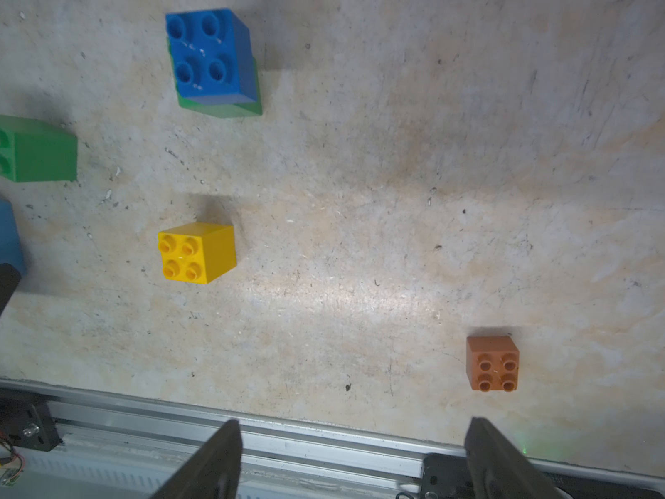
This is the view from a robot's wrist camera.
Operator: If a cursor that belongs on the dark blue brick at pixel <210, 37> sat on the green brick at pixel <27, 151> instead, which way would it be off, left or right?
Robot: left
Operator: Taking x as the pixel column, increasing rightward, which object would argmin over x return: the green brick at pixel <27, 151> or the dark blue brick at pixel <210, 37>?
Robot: the green brick
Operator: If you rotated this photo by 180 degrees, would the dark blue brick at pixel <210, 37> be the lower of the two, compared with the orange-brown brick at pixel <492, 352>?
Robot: yes
